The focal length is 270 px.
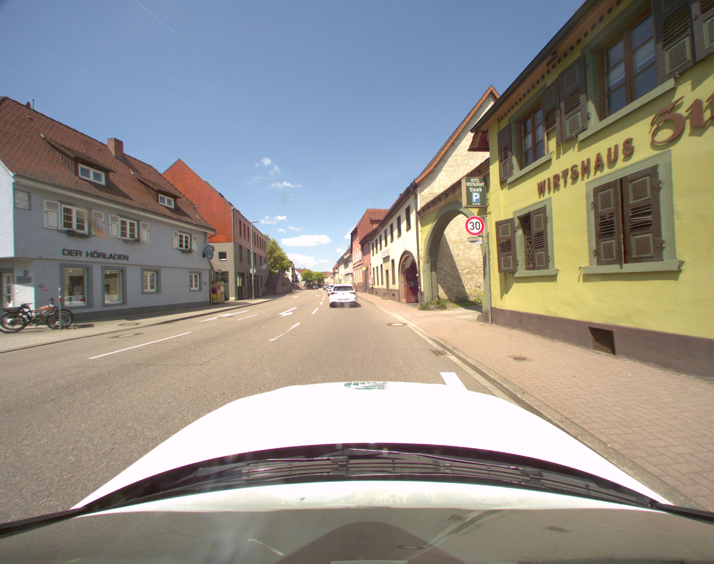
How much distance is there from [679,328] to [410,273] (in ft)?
46.9

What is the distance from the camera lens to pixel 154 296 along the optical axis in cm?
1600

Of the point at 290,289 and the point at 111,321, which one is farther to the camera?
the point at 290,289

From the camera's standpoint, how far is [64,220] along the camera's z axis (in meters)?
11.9

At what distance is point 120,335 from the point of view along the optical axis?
372 inches

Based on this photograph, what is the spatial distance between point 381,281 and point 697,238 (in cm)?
2085

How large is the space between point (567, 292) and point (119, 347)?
1096 cm

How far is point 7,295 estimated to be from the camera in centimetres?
1136

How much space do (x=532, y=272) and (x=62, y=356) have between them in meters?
11.4

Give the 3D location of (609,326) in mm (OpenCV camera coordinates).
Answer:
(4284, 787, 4625)

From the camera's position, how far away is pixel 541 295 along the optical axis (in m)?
6.20

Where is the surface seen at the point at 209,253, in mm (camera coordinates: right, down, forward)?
(-11213, -1944, 19602)

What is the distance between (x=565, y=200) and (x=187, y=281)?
20797 mm

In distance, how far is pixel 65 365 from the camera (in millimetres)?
5503

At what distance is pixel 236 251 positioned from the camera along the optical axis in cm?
2824

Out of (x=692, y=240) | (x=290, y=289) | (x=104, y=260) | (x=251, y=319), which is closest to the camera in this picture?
(x=692, y=240)

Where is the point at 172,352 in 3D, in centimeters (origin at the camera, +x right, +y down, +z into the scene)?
(-426, 160, 601)

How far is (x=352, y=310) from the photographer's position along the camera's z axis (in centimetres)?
1474

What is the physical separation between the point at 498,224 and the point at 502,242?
0.53 m

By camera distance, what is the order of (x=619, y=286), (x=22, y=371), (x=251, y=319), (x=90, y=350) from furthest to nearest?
(x=251, y=319) → (x=90, y=350) → (x=22, y=371) → (x=619, y=286)

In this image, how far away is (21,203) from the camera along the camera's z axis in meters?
10.4

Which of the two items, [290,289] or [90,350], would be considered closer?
[90,350]

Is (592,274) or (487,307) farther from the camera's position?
(487,307)
